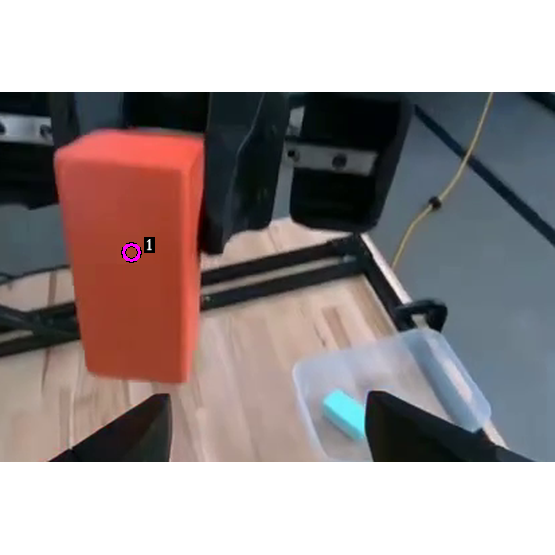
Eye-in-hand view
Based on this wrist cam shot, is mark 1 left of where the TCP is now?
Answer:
Yep.
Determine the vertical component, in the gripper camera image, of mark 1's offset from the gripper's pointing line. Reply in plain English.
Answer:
In the gripper frame, the vertical correction needed to align with mark 1 is 3.5 cm up.
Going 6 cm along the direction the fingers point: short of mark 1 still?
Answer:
Nope.
